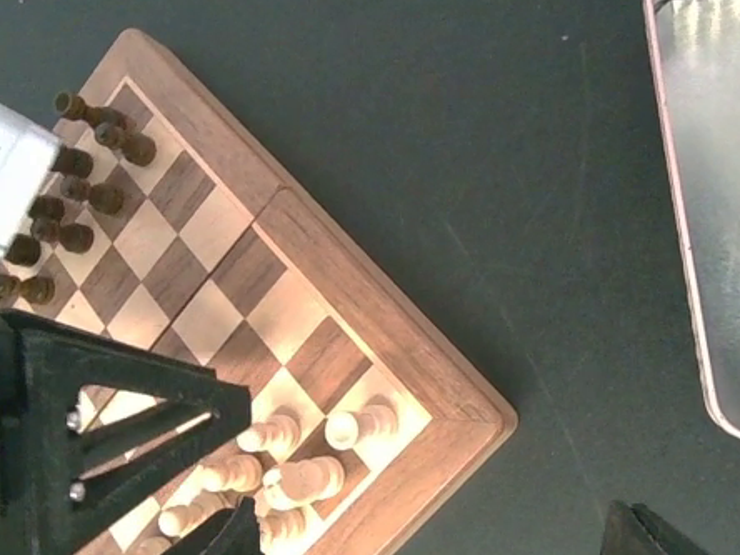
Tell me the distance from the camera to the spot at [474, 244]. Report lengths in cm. Around 27.9 centimeters
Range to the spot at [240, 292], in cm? Around 29.7 centimeters
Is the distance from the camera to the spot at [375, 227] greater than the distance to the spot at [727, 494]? Yes
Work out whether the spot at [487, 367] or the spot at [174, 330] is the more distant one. The spot at [174, 330]
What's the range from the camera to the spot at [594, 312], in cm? Around 25.2 centimeters
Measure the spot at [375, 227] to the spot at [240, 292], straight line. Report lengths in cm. Around 6.7 centimeters
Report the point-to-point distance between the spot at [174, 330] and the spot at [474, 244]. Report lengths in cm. Around 14.5 centimeters
